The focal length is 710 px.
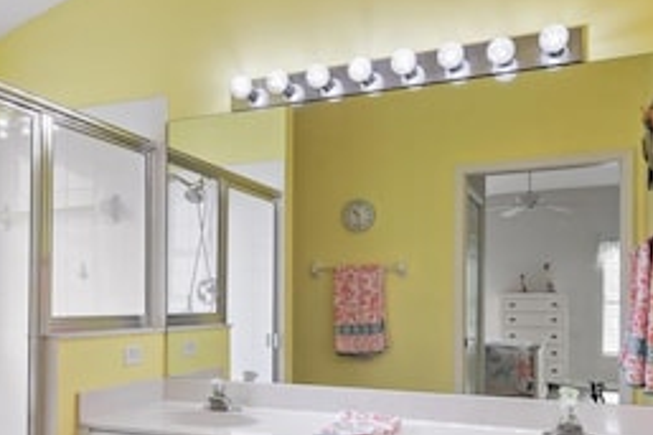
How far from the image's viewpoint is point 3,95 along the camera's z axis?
2233mm

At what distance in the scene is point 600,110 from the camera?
8.10 feet

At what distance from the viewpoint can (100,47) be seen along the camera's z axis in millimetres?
3146

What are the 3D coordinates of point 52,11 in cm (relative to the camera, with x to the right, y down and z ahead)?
(-129, -96, 323)

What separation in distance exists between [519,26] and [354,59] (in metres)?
0.56

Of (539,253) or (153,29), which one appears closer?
(539,253)

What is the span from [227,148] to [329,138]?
447 mm

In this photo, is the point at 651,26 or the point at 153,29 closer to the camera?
the point at 651,26

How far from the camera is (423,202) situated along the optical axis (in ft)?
8.59

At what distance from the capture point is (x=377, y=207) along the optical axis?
2.67m

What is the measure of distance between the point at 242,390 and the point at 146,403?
39 centimetres

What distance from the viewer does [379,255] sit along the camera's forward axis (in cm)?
266

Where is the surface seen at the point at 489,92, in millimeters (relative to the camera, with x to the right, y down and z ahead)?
(522, -410, 2567)

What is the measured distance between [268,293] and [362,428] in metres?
0.75

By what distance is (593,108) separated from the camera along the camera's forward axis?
2477mm

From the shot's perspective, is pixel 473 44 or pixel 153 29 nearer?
pixel 473 44

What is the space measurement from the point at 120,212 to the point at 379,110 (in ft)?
3.62

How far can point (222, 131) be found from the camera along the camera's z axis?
2.93 metres

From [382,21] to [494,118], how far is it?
54 centimetres

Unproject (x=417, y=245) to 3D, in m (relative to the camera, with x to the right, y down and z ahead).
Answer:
(0.30, 0.11, 2.61)

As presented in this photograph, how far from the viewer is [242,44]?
9.54 feet
